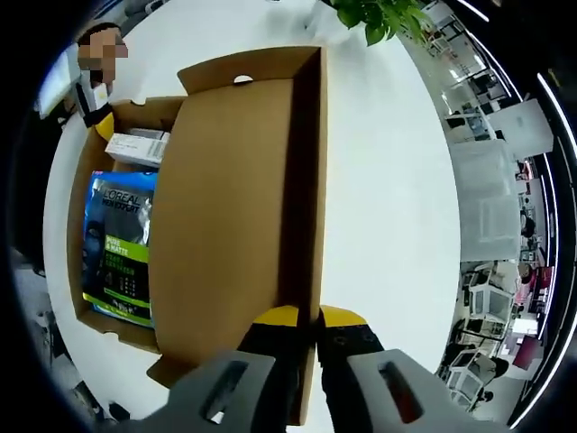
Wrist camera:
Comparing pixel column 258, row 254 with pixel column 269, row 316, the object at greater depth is pixel column 258, row 254.
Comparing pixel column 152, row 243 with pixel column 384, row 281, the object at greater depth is pixel column 384, row 281.
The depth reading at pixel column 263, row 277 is 13.5 cm.
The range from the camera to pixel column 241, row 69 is 14.4 cm.
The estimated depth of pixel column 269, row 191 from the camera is 14.4 cm.
